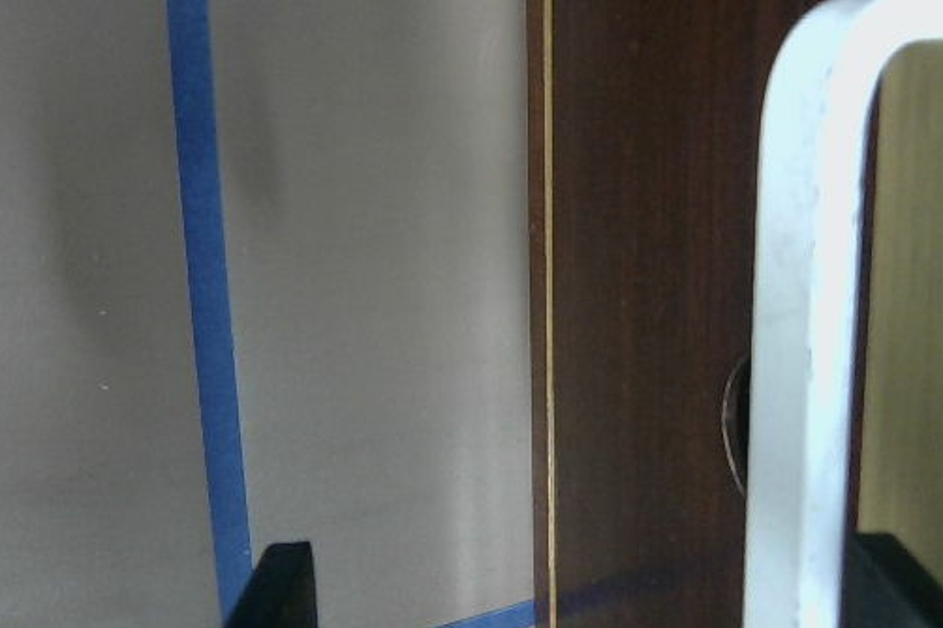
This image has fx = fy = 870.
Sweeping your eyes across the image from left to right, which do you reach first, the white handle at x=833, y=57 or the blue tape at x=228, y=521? the blue tape
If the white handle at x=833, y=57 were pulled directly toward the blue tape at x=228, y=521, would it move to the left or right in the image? left
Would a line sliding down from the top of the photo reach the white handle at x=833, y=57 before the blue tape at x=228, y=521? yes
